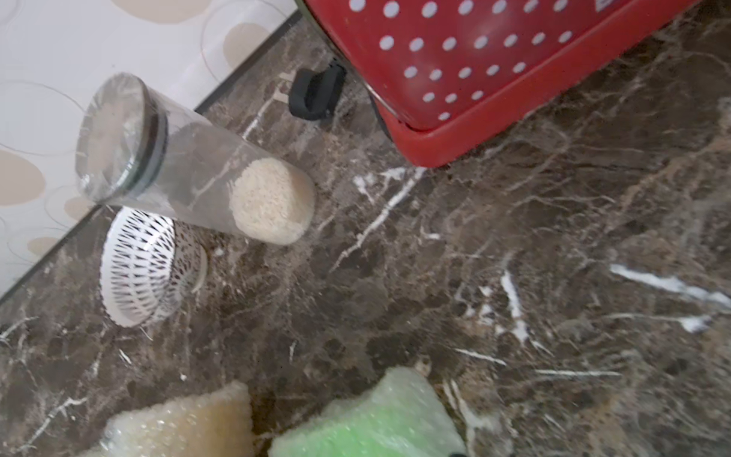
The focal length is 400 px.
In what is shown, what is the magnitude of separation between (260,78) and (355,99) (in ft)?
0.390

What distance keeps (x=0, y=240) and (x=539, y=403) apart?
71.2 centimetres

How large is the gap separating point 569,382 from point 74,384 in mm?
539

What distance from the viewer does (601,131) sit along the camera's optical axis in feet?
0.788

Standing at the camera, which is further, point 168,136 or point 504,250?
point 504,250

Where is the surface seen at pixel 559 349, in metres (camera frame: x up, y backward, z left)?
(-0.063, -0.227, -0.108)

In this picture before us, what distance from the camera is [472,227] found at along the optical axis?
0.266 metres

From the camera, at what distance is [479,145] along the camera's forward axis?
0.901ft

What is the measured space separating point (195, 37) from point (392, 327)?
342mm

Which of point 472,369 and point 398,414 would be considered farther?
point 472,369

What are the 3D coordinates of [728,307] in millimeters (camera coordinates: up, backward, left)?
(-36, -197, -171)

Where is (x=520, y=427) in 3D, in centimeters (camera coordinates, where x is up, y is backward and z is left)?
(-10.6, -22.8, -8.7)

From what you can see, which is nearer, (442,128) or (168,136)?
(168,136)

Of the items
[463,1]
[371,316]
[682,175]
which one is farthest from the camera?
[371,316]

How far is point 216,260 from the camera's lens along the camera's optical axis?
0.382 metres

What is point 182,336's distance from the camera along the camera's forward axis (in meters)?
0.387

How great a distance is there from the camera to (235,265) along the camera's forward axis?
36.8 cm

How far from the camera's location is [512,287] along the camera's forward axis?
0.246 meters

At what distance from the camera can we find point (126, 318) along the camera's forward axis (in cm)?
34.8

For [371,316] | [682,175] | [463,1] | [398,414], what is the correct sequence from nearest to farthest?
[463,1], [398,414], [682,175], [371,316]

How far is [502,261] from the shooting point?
0.252 metres

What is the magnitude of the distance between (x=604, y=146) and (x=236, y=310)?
0.301 metres

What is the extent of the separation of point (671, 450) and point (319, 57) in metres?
0.347
